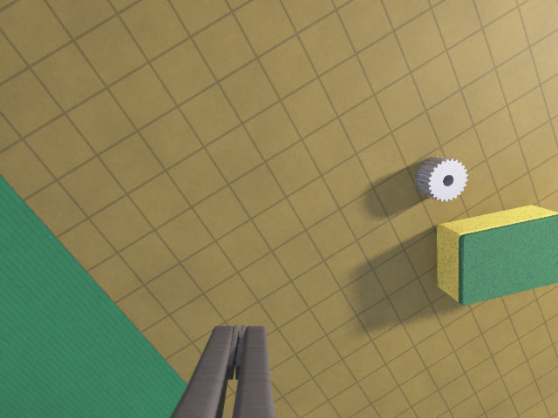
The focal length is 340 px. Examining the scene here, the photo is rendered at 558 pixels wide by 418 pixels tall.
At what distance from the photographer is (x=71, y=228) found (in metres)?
0.27

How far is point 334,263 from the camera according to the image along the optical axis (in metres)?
0.32

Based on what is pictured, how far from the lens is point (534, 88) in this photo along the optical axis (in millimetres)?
306

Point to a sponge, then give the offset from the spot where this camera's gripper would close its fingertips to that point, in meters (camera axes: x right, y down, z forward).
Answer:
[498,253], offset (0.207, -0.001, 0.185)

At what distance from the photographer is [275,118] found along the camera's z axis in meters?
0.27

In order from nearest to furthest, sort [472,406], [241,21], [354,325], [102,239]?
1. [241,21]
2. [102,239]
3. [354,325]
4. [472,406]

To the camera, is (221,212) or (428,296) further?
(428,296)

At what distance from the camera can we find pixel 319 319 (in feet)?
1.08

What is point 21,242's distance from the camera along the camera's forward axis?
106.4 cm

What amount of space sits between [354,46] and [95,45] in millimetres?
193

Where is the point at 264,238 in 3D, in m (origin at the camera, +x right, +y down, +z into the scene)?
(-0.013, 0.026, 0.297)

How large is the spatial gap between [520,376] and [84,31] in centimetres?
55.1

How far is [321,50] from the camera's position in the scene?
0.871 ft

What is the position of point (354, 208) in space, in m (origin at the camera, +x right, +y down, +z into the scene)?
(0.068, 0.000, 0.305)

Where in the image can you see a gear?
[435,175]

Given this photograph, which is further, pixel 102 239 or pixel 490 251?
pixel 490 251

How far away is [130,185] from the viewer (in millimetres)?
266

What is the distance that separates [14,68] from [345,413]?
1.403ft

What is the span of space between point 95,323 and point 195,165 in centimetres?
115.2
